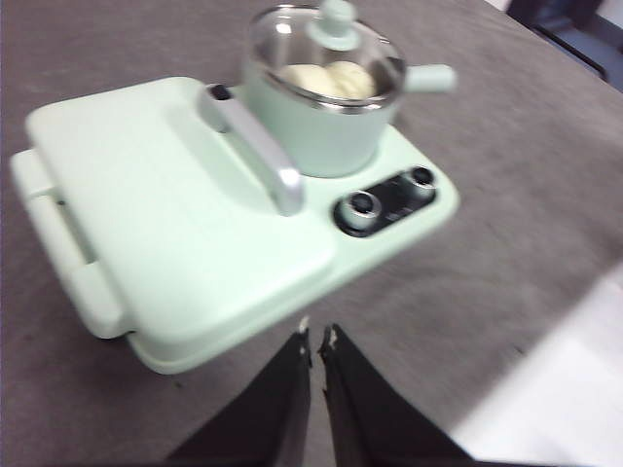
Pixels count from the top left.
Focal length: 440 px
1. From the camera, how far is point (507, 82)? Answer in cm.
74.9 cm
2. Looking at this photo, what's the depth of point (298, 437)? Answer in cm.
10.0 cm
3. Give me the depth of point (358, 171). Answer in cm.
45.6 cm
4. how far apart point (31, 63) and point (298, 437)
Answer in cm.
60.3 cm
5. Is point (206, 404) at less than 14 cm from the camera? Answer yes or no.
no
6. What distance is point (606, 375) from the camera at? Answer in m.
0.439 m
